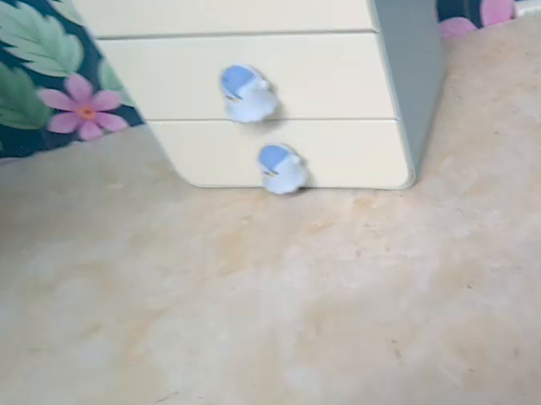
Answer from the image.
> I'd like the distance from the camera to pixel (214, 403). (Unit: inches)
12.1 in.
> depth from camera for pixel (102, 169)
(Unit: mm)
511 mm.
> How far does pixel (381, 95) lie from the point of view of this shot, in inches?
12.8 in.
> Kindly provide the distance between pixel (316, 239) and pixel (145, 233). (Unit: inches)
5.0 in.
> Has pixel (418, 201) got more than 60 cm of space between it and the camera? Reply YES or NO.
NO.
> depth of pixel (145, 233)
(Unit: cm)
42.9 cm.
